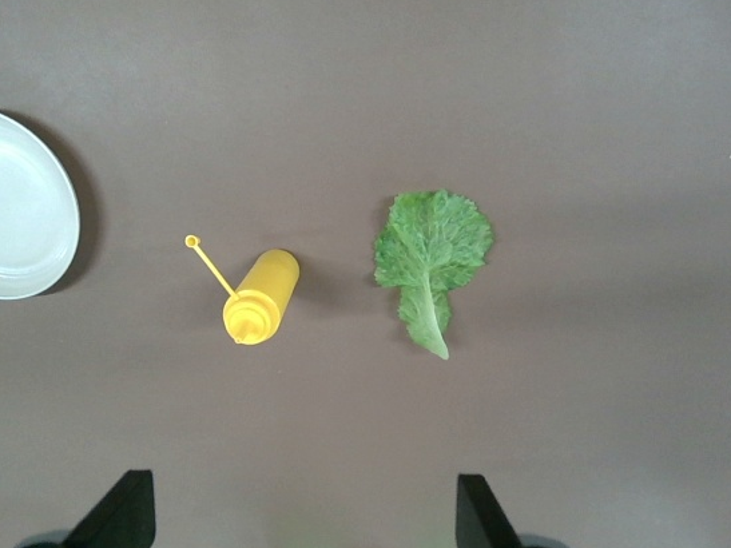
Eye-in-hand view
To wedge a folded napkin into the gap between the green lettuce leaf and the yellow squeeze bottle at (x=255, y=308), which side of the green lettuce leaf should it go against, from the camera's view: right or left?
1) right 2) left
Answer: 2) left
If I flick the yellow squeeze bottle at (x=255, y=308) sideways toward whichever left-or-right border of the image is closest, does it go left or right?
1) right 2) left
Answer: 2) left
